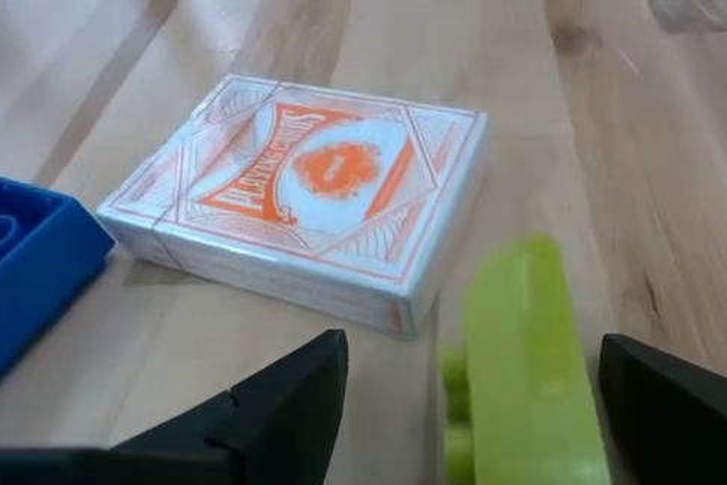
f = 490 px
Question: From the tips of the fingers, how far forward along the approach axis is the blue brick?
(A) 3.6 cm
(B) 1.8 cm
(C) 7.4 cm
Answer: (B) 1.8 cm

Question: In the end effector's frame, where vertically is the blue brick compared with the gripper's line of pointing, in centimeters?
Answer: up 2.0 cm

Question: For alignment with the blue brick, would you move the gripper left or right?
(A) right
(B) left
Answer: (B) left

